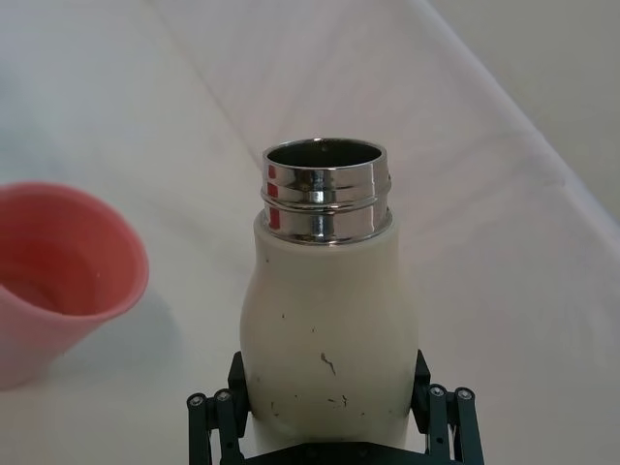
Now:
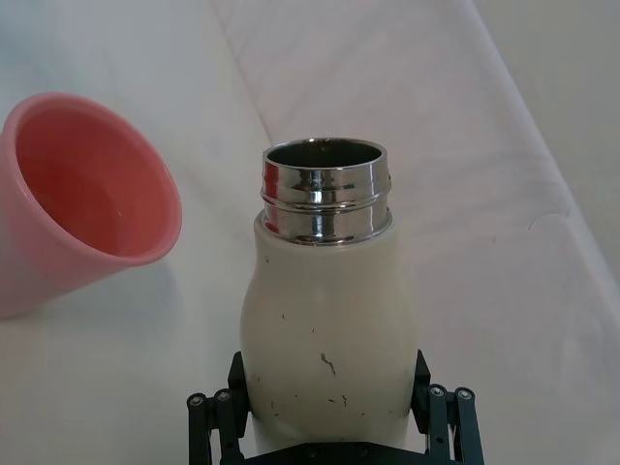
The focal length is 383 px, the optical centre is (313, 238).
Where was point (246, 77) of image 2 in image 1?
[228, 111]
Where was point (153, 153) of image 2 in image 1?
[114, 212]
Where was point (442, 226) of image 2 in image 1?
[441, 219]
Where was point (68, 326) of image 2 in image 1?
[71, 384]
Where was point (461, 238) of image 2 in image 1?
[462, 228]
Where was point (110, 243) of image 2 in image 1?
[92, 301]
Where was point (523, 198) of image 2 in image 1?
[516, 176]
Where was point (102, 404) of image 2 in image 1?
[112, 453]
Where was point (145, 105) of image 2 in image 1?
[128, 161]
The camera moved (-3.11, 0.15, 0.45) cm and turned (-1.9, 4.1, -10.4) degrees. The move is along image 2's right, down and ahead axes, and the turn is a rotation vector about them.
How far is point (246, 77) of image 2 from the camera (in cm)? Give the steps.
In image 1: (228, 111)
Lens distortion: small
With the camera's turn undone = (228, 111) rotated by (1.9, -4.1, 10.4) degrees = (224, 78)
Parallax in x = 224 - 246 = -22 px
Pixels from centre = 224 - 313 = -89 px
Depth = (focal length * move right - pixels from centre * move ahead) / parallax = (383 * (-3.11) - (-89) * 0.45) / (-22) = (-1191.13 - (-40.05)) / (-22) = -1151.08 / (-22) = 52.3 cm
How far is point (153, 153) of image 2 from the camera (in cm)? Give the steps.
In image 1: (114, 212)
Lens distortion: small
With the camera's turn undone = (114, 212) rotated by (1.9, -4.1, 10.4) degrees = (87, 158)
Parallax in x = 87 - 153 = -66 px
Pixels from centre = 87 - 313 = -226 px
Depth = (focal length * move right - pixels from centre * move ahead) / parallax = (383 * (-3.11) - (-226) * 0.45) / (-66) = (-1191.13 - (-101.7)) / (-66) = -1089.43 / (-66) = 16.5 cm
